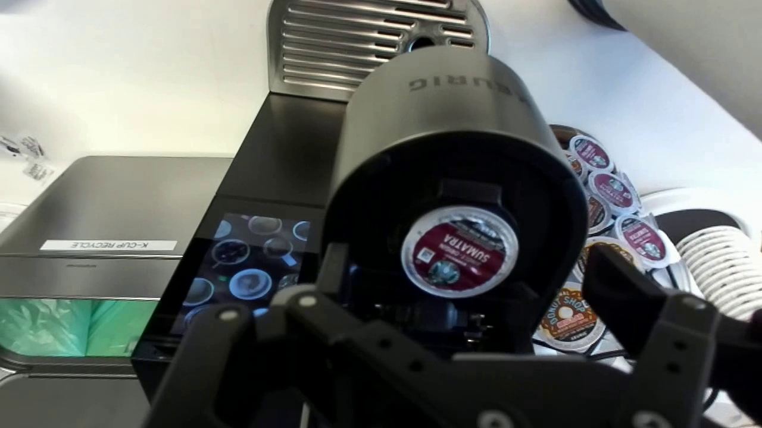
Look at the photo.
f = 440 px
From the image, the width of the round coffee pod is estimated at 2.0 inches.
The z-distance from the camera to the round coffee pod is 7.4 inches.
